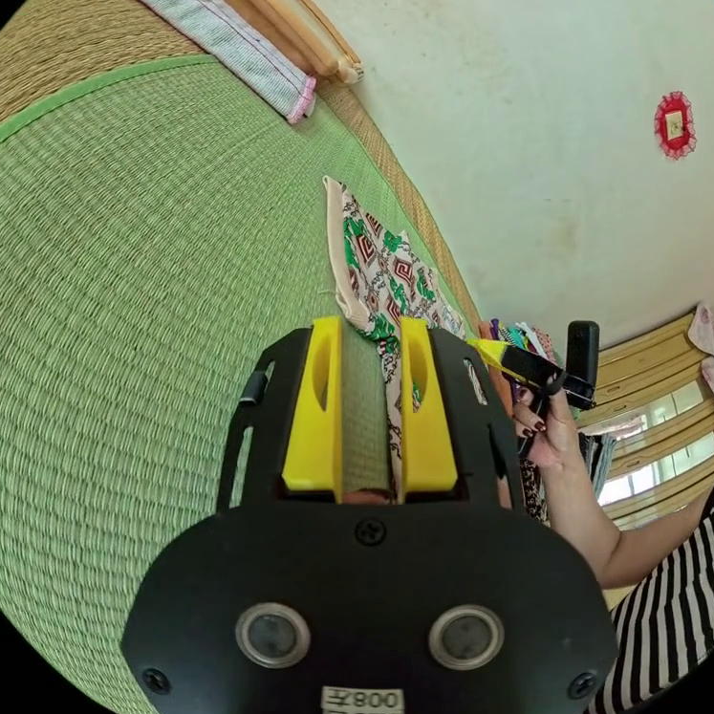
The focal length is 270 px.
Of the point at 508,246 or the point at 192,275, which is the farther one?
the point at 508,246

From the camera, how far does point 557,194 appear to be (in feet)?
2.502

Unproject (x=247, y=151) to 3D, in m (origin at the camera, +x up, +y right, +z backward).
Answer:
(0.206, -0.116, -0.211)

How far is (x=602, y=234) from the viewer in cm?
86.3

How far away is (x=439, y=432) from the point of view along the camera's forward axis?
75mm

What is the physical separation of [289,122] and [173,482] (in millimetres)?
431

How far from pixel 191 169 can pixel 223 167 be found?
3.6 cm

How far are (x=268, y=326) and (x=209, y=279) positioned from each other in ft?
0.189

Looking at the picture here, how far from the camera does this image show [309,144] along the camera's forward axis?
31.4cm

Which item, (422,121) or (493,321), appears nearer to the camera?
(422,121)

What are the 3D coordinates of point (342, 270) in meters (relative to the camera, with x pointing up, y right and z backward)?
(0.100, -0.017, -0.299)

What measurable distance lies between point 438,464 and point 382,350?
27.2 cm

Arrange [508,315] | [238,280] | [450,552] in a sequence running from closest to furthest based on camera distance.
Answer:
[450,552]
[238,280]
[508,315]

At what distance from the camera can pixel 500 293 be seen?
124.3cm

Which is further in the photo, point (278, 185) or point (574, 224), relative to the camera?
point (574, 224)

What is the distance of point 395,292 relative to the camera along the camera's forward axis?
393 mm

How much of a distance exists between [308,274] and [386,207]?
0.317 metres

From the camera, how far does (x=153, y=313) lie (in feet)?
0.420

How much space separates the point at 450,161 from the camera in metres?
0.726

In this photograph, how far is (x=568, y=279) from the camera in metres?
1.119

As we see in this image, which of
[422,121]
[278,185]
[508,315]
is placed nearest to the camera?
[278,185]

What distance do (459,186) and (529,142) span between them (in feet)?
1.047

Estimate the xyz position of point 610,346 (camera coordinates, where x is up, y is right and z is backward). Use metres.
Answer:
(0.025, 2.042, -1.585)
